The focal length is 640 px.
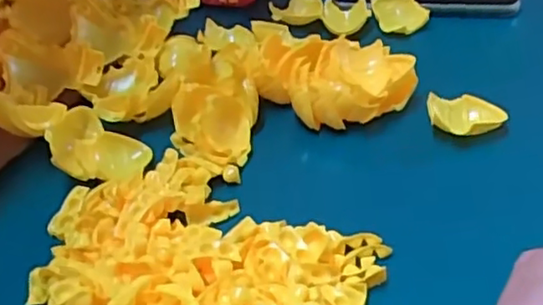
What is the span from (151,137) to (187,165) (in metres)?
0.045

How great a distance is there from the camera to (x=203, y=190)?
0.360 meters

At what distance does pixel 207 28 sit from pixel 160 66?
0.062 metres

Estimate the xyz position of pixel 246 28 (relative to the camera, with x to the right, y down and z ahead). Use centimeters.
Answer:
(-1.9, -9.4, 49.0)

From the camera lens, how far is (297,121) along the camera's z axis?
407 mm

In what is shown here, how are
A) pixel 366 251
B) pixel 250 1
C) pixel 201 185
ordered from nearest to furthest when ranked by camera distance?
pixel 366 251 < pixel 201 185 < pixel 250 1

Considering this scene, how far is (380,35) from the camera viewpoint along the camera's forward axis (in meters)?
0.495

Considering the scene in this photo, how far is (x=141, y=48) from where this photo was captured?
45.5 cm

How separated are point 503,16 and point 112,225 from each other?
0.359 meters

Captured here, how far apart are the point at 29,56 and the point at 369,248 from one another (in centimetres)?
26.3

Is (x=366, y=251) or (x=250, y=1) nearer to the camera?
(x=366, y=251)

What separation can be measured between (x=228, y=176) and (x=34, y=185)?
0.128 metres

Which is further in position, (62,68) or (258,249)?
(62,68)

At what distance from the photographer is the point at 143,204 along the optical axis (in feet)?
1.027

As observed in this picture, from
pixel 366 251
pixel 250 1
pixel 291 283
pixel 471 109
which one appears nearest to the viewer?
pixel 291 283

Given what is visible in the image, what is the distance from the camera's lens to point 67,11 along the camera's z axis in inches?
17.95

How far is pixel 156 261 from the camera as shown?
286mm

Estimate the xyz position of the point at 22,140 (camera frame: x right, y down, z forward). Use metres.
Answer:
(-0.153, -0.007, 0.393)

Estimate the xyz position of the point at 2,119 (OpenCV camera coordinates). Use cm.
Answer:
(-16.0, -1.9, 37.9)

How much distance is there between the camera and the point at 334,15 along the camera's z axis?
50.6 centimetres

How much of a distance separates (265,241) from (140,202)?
0.209 feet

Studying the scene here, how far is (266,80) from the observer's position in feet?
1.350
